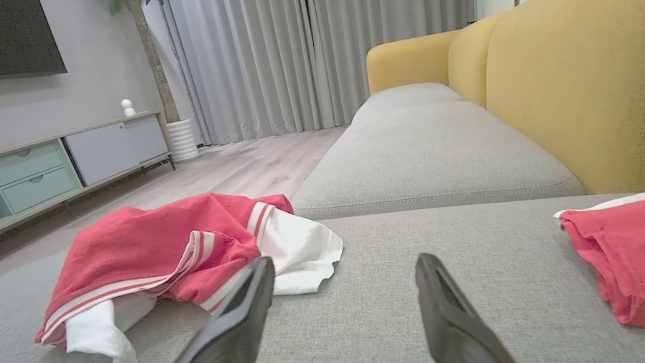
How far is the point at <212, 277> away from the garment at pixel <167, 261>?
5.7 centimetres
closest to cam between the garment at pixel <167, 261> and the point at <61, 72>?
the garment at pixel <167, 261>
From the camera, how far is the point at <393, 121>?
124.4 centimetres
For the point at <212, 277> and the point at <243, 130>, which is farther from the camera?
the point at <243, 130>
